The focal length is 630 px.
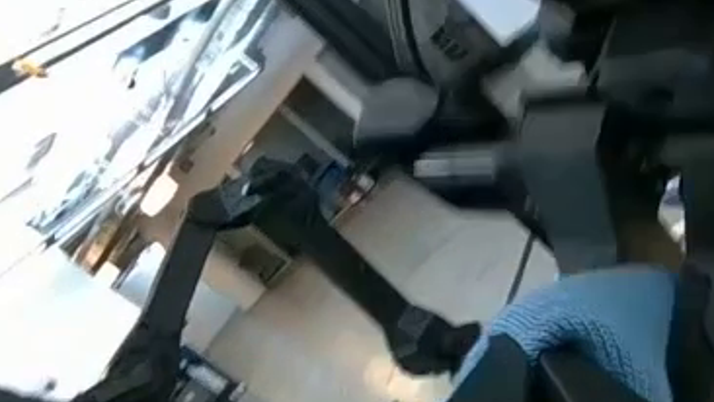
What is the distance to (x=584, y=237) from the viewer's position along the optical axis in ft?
0.44

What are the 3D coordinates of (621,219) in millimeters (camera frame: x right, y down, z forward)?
(58, 4, 131)

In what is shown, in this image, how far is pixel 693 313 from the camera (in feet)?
0.37

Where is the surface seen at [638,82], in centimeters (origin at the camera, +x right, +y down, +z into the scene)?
(6.1, -2.6, 13.0)

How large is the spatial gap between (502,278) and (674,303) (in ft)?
11.14

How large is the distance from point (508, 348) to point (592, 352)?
0.043 feet

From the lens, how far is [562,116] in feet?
0.46

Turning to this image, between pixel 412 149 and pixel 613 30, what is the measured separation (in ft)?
0.22

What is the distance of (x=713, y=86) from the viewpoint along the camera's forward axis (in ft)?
0.39

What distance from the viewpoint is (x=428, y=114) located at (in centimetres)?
17.6

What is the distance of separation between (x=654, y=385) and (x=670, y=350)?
0.063 ft

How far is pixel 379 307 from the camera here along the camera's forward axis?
28.75 inches

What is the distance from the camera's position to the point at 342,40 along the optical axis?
571mm

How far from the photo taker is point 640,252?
0.13 meters

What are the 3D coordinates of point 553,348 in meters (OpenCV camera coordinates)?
(0.030, 0.022, 0.091)

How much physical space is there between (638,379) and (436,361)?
0.64 metres

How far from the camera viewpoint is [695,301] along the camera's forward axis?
0.11m
